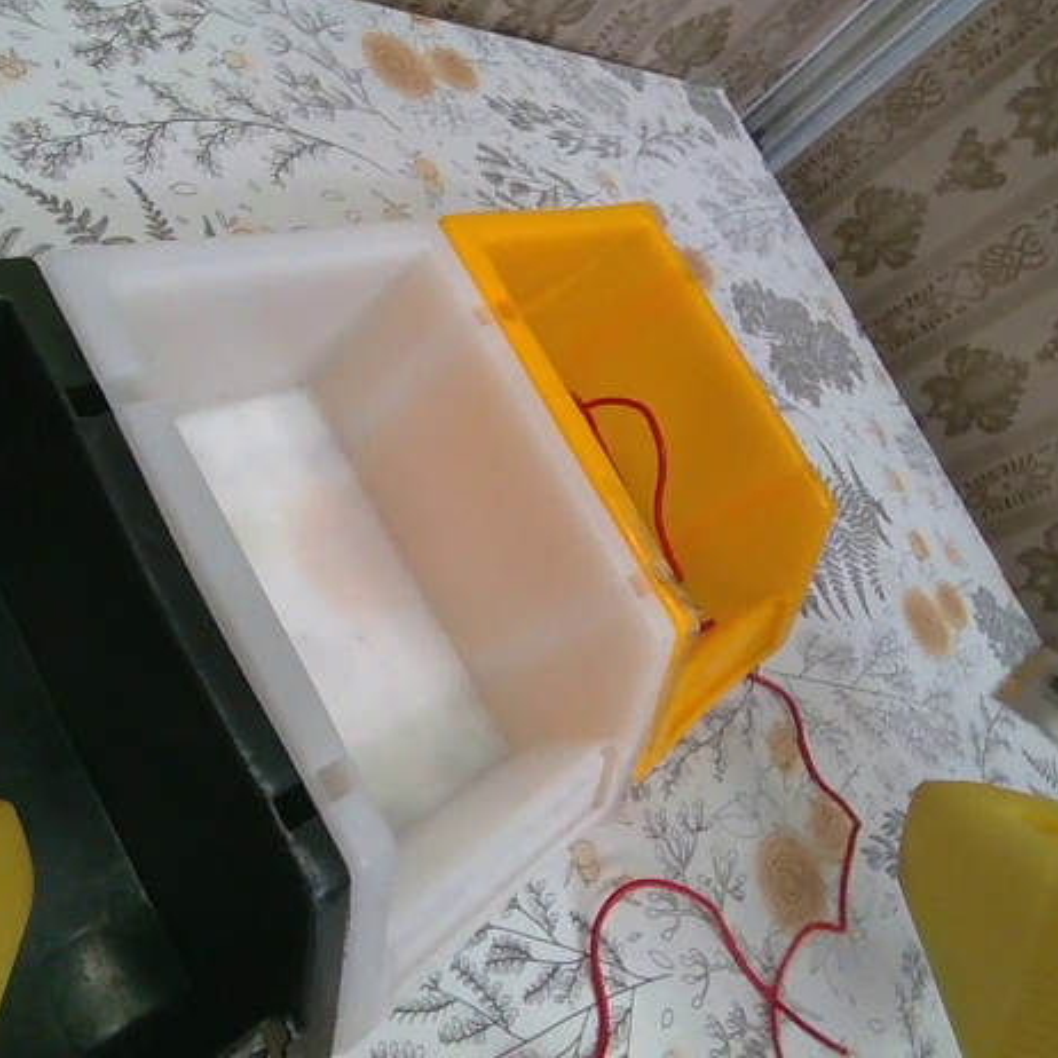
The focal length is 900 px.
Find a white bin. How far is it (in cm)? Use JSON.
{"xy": [443, 621], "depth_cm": 29.4}
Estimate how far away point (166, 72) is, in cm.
33.9
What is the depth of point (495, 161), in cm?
44.3
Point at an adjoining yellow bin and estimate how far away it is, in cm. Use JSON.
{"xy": [605, 314], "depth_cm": 35.6}
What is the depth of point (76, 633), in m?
0.196
